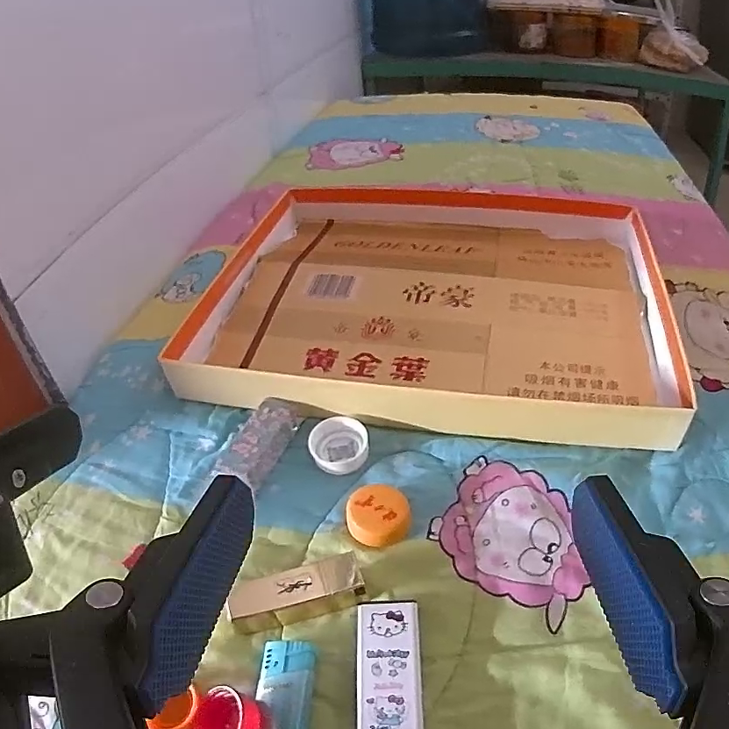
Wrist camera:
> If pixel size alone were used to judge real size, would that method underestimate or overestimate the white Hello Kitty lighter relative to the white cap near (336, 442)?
overestimate
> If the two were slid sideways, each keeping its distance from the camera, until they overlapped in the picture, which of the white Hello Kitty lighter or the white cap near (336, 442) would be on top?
the white Hello Kitty lighter
